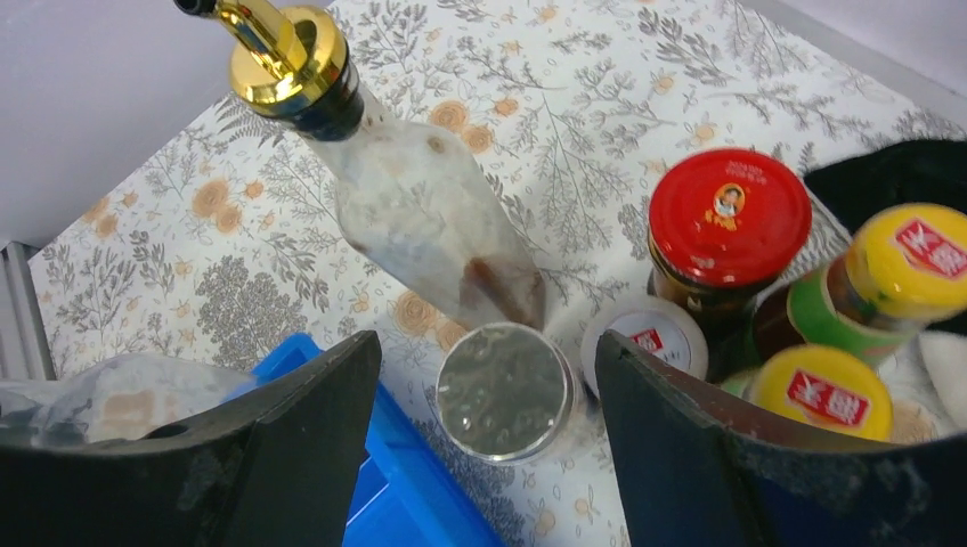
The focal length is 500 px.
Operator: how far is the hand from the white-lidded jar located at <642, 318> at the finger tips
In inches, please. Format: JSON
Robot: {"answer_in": 5.0}
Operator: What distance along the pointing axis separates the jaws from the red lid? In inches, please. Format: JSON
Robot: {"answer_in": 3.0}
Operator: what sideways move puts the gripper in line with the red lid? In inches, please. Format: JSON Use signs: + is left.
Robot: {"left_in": -4.1}
